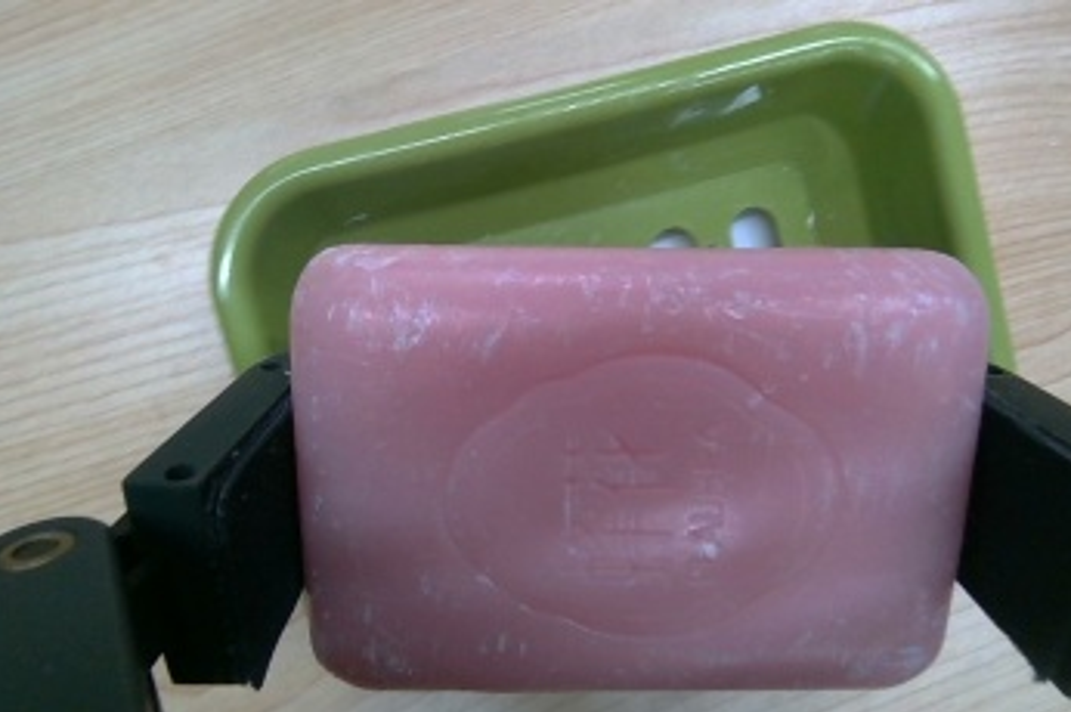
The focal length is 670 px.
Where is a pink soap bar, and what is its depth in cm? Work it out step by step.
Position in the image: (636, 441)
Edge pixels: (301, 468), (970, 468)
Span in the image = 970 - 301 = 669 px
Real span ≈ 7.7 cm
Distance from the camera = focal length × real span / span in the image = 670 × 7.7 / 669 = 7.7 cm
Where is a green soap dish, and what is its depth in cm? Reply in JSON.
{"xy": [800, 125], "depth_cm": 13.1}
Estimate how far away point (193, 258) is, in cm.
14.1
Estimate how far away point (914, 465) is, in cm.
7.5
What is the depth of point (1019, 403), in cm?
7.8
